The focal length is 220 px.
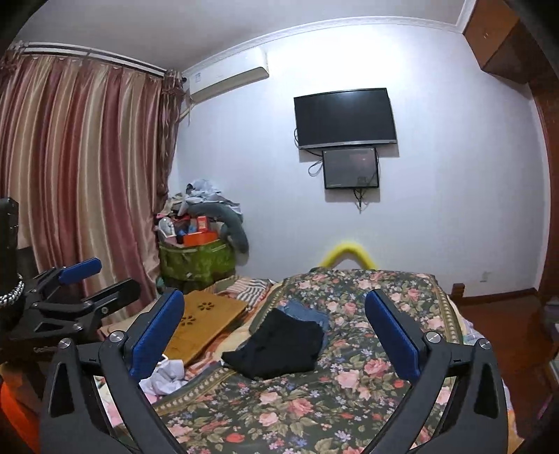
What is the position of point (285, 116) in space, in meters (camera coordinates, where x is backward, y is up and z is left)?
(-1.619, 0.915, -0.057)

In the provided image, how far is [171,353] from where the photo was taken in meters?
0.56

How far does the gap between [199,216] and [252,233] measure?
0.49 m

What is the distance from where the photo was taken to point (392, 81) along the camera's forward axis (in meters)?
1.23

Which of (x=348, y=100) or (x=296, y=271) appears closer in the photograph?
(x=348, y=100)

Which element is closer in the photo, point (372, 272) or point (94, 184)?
point (372, 272)

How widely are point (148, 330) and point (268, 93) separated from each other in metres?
1.98

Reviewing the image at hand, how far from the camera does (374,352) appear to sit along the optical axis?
1.439 feet

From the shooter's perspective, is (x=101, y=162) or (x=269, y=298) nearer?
(x=269, y=298)

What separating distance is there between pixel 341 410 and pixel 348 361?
150mm

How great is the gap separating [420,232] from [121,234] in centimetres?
233.2

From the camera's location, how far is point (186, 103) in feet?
6.42

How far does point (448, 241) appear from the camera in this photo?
1.29 metres

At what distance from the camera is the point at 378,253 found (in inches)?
60.49

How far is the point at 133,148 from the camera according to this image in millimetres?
1528

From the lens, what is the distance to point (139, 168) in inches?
63.87

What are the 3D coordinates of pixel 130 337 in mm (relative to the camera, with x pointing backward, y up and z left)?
(-69, -48, 65)

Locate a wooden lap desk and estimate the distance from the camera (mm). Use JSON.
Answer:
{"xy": [206, 319], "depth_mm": 790}
